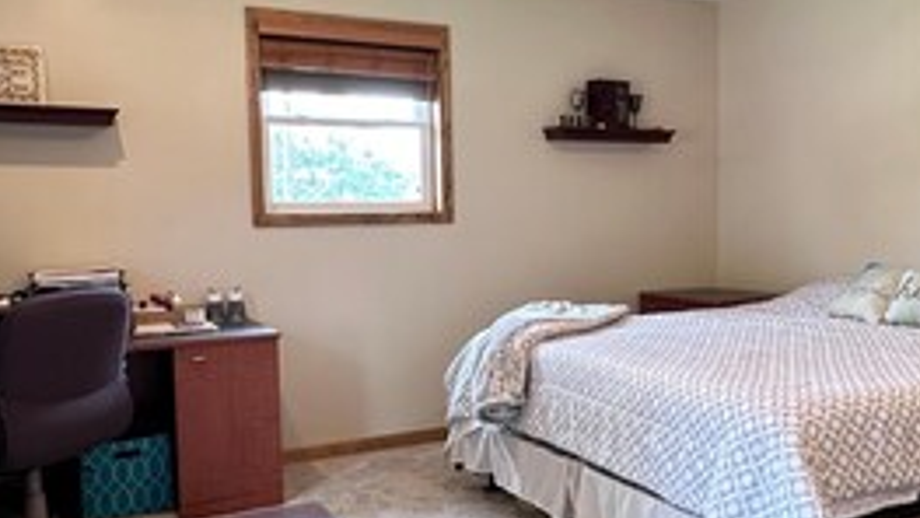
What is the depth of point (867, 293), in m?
3.923
